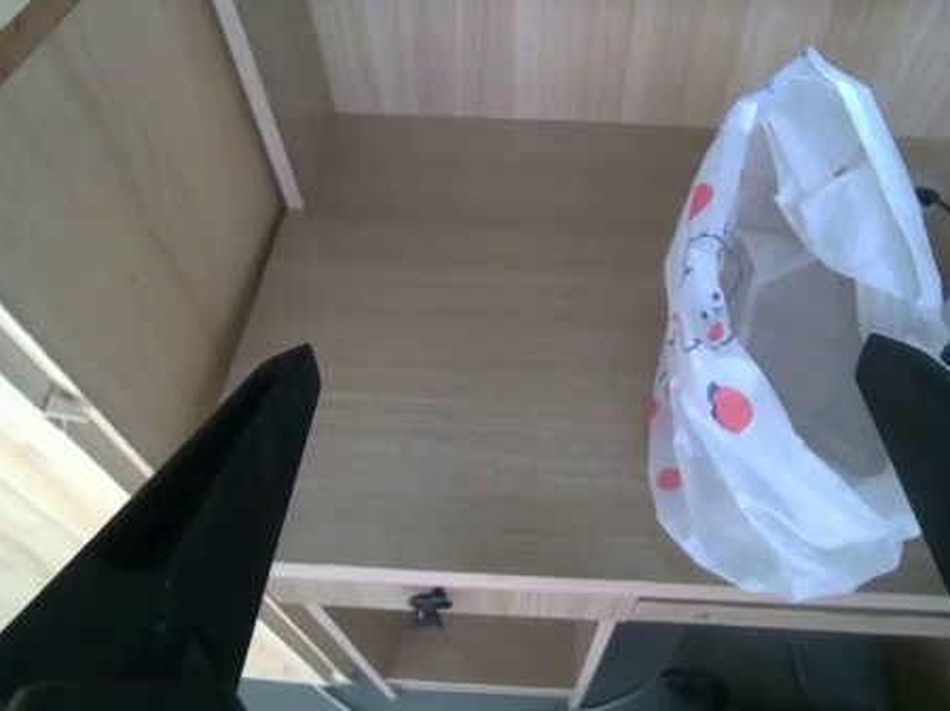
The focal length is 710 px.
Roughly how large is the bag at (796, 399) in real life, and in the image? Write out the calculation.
Real size ≈ 33.4 cm
Opposite edges: (776, 593), (831, 65)
Size in pixels = √((831 − 776)² + (593 − 65)²) = 531 px
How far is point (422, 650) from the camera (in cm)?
100.4
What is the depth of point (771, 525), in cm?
40.3
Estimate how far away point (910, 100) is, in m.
0.674
